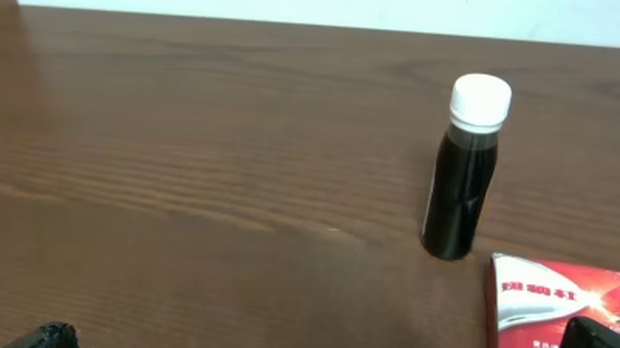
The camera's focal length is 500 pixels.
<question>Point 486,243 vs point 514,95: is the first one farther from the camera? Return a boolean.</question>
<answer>false</answer>
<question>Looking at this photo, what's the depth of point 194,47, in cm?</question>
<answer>56.3 centimeters</answer>
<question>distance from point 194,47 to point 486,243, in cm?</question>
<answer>38.9 centimeters</answer>
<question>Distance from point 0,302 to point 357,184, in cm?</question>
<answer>24.2 centimeters</answer>
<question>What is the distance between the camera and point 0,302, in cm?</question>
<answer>29.4 centimeters</answer>
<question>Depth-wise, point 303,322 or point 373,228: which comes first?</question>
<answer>point 303,322</answer>
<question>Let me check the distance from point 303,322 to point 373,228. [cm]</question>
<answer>8.7 centimeters</answer>
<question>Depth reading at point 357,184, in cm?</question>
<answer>37.4 centimeters</answer>
